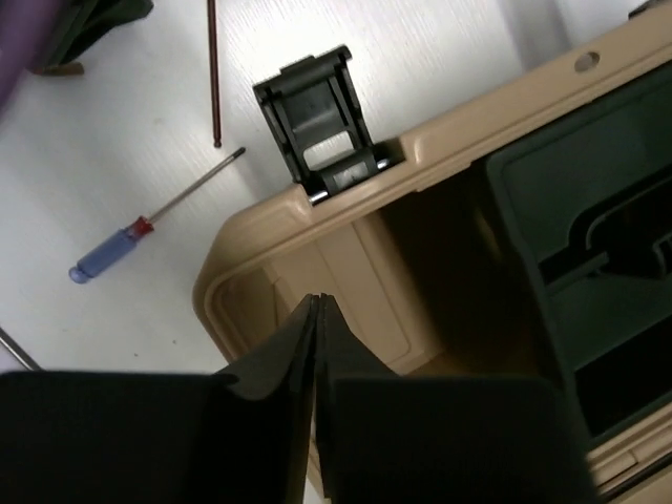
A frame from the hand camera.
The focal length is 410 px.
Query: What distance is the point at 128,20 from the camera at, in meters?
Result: around 0.238 meters
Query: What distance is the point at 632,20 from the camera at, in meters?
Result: around 0.202 meters
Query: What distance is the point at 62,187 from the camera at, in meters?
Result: around 0.319 meters
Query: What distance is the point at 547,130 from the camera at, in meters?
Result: around 0.205 meters
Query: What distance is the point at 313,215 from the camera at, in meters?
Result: around 0.190 meters
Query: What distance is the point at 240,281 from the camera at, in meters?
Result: around 0.212 meters
